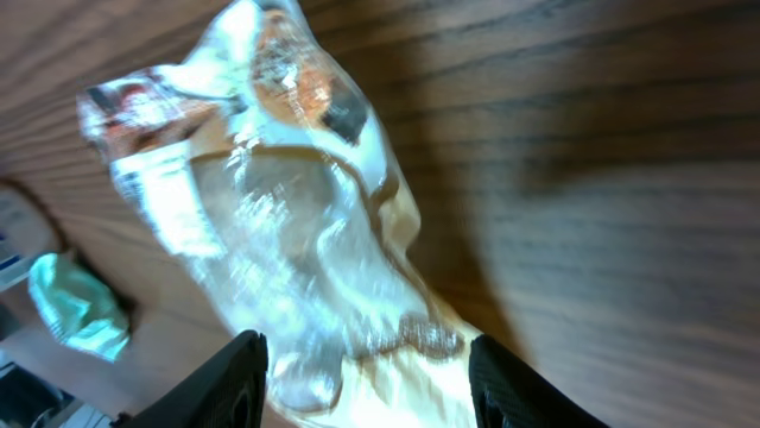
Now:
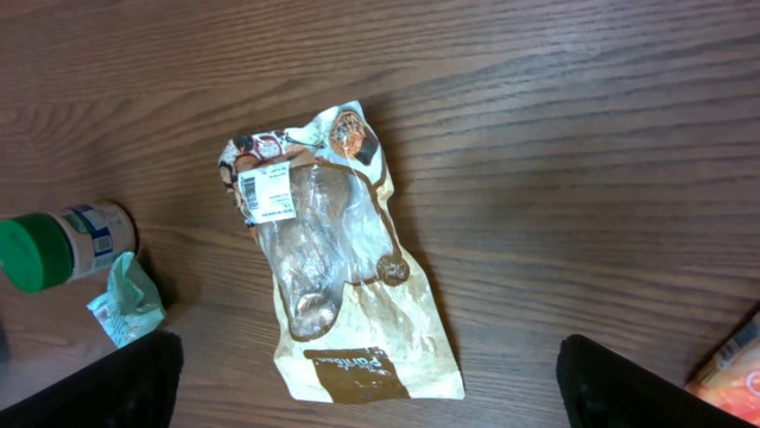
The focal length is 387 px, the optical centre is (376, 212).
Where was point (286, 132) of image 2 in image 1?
[165, 75]
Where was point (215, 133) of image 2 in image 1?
[75, 72]
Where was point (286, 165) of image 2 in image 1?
[184, 151]
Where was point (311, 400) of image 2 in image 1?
out of view
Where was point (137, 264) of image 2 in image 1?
[70, 266]
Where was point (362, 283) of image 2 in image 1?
[375, 355]
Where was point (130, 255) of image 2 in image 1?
[51, 258]
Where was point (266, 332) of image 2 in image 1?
hidden
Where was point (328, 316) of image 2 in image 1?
[324, 395]
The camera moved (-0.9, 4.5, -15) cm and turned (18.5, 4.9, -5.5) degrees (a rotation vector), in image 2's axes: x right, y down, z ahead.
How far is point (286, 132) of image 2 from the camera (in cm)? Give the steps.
In image 1: (165, 75)
Lens distortion: small
With the camera's turn undone = (165, 75) rotated by (-18.5, -4.9, 5.5) degrees = (144, 181)
Disparity in x = 144 - 286 = -142 px
Pixels from centre = 144 - 376 = -232 px
Depth = (focal length * move right - pixels from centre * move ahead) / disparity = (387 * (-0.9) - (-232) * (-15)) / (-142) = (-348.3 - 3480) / (-142) = -3828.3 / (-142) = 27.0 cm
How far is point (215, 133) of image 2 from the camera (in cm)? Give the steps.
In image 1: (75, 72)
Lens distortion: small
With the camera's turn undone = (75, 72) rotated by (-18.5, -4.9, 5.5) degrees = (53, 169)
Disparity in x = 53 - 215 = -162 px
Pixels from centre = 53 - 376 = -323 px
Depth = (focal length * move right - pixels from centre * move ahead) / disparity = (387 * (-0.9) - (-323) * (-15)) / (-162) = (-348.3 - 4845) / (-162) = -5193.3 / (-162) = 32.1 cm
